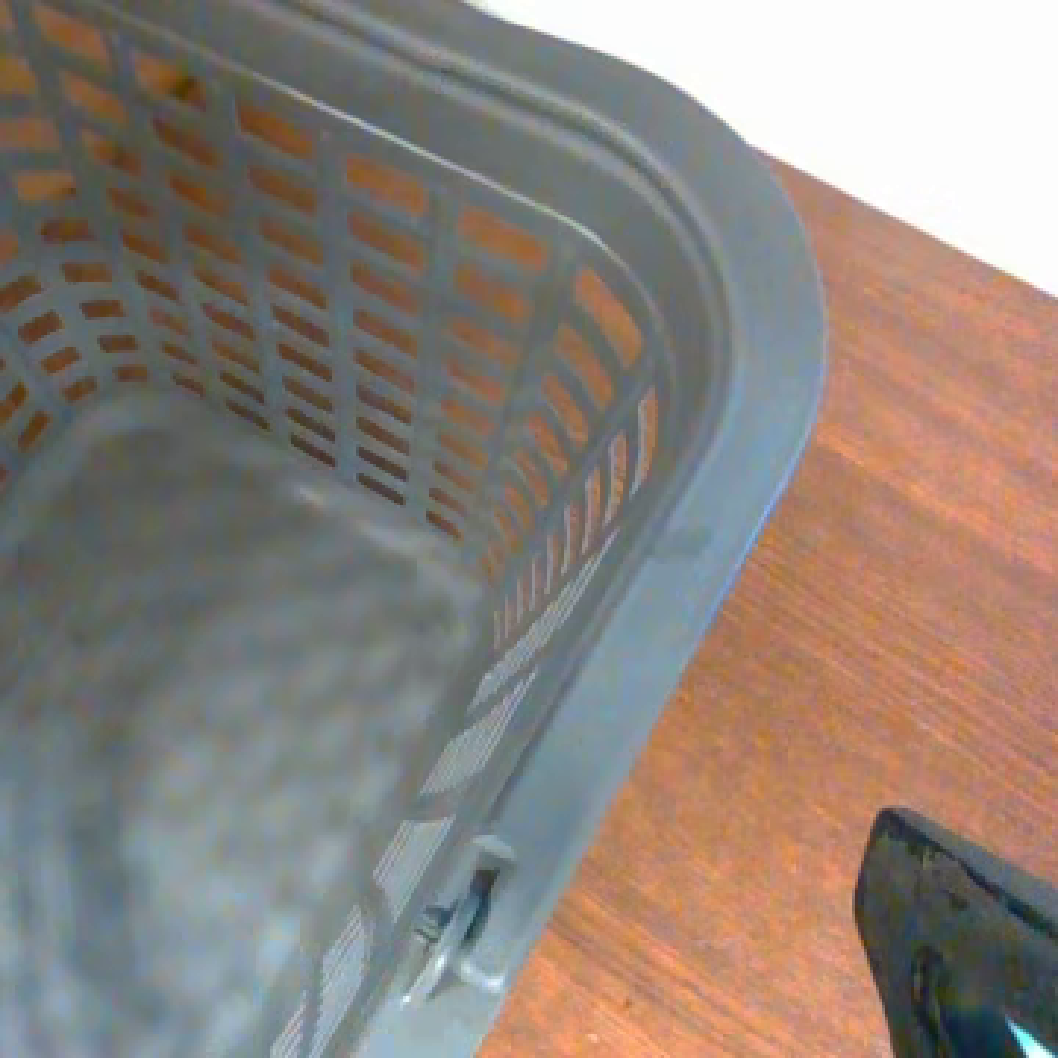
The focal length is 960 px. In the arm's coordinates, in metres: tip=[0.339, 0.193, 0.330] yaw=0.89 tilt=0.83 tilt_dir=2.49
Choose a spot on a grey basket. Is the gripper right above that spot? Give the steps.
Grey basket: pixel (136, 386)
Going straight down, the gripper lands at: (404, 883)
Error right in the picture ≈ -0.132 m
Error up in the picture ≈ 0.221 m
Picture right, in the arm's axes = (cos(yaw), sin(yaw)) = (cos(0.89), sin(0.89)) = (0.629, 0.777)
Picture up, in the arm's axes = (-sin(yaw), cos(yaw)) = (-0.777, 0.629)
Move = error right × picture right + error up × picture up = -0.132 × (0.629, 0.777) + 0.221 × (-0.777, 0.629) = (-0.255, 0.036) m
Target = tip + move = (0.339, 0.193) + (-0.255, 0.036) = (0.084, 0.229) m
Length of the move = √((-0.255)² + 0.036²) = 0.258 m
Lined up (within 0.02 m)? 0.258 ≥ 0.02, so no
